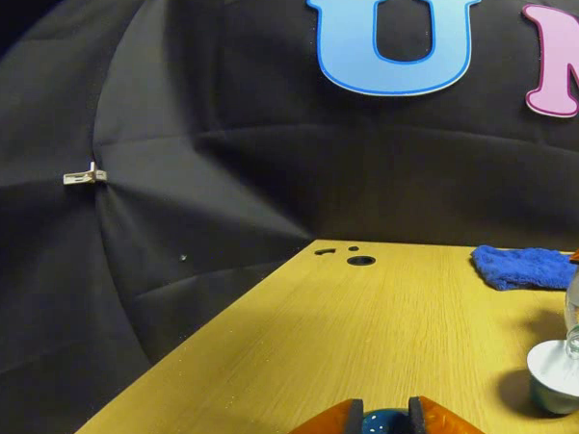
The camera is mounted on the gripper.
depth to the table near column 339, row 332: 32 centimeters
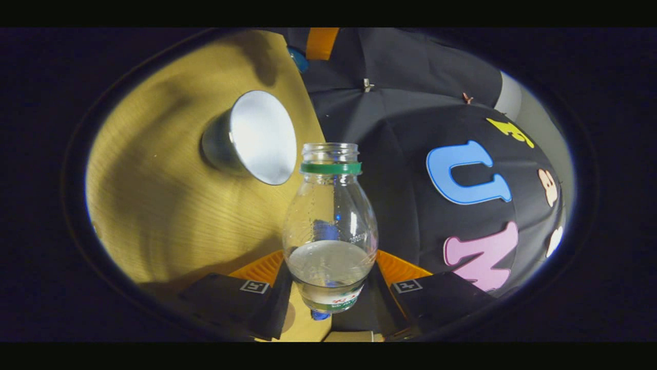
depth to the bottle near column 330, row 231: 9 centimeters
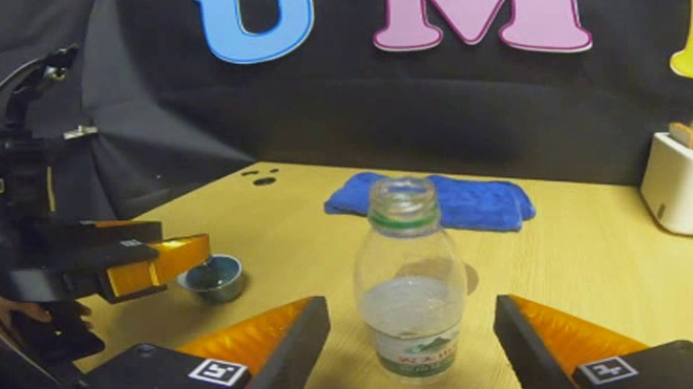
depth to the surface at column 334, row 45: 59 centimeters
